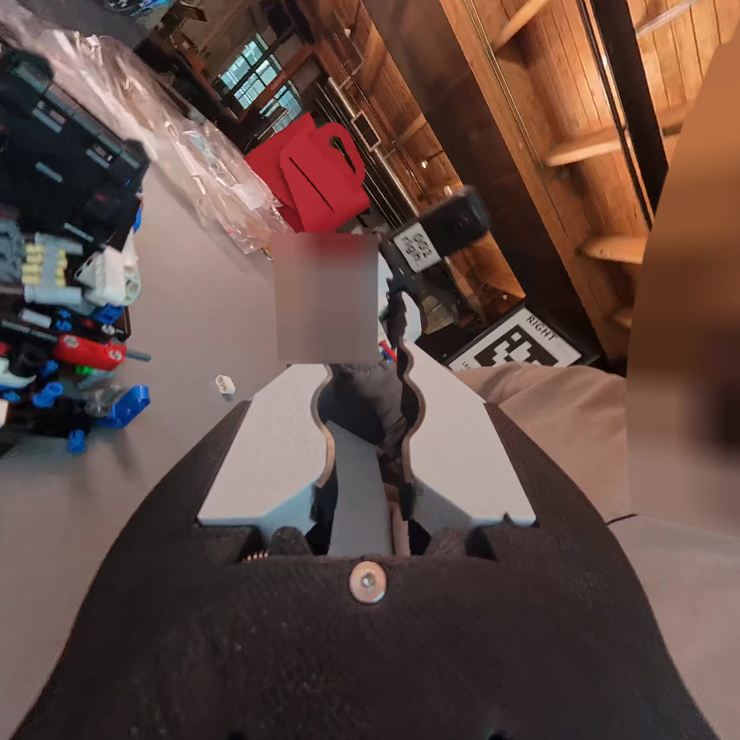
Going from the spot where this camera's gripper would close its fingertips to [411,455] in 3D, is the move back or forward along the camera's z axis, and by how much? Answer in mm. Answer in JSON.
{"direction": "back", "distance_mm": 76}

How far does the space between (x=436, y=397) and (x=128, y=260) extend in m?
0.174

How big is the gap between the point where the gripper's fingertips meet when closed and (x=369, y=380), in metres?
0.251

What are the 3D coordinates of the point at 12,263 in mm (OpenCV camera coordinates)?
(-143, -42, 124)

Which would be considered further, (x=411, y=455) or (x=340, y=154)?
(x=340, y=154)

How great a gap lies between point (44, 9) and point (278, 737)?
713mm

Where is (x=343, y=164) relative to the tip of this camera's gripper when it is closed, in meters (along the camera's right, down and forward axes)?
(-0.078, -0.602, 0.778)

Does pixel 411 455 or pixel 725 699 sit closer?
pixel 411 455

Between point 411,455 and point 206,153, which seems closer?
point 411,455

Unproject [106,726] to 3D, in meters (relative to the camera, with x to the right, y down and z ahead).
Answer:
(-0.031, 0.043, 0.037)

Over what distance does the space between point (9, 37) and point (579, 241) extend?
4975 mm

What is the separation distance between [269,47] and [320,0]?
103.2cm

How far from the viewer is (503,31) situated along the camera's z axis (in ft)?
9.289

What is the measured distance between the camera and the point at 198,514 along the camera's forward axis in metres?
0.064

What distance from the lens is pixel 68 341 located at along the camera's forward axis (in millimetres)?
130

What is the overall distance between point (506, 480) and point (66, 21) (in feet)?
2.359

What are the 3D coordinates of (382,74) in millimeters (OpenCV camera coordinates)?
(204, -4670, 4915)

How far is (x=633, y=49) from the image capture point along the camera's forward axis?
2.018 m

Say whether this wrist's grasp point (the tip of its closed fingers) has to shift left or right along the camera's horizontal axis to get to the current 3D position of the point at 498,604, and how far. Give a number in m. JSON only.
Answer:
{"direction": "right", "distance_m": 0.020}

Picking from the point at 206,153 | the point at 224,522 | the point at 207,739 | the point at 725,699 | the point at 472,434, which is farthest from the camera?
the point at 206,153

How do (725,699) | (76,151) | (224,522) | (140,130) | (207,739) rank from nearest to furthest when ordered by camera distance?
(207,739) → (224,522) → (76,151) → (725,699) → (140,130)

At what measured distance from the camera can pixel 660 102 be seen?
243.0 cm

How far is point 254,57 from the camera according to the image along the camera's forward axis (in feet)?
15.264

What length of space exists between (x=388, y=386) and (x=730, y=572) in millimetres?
314

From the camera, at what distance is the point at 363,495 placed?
1.014 feet

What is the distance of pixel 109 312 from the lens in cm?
17.0

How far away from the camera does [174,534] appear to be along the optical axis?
2.37 inches
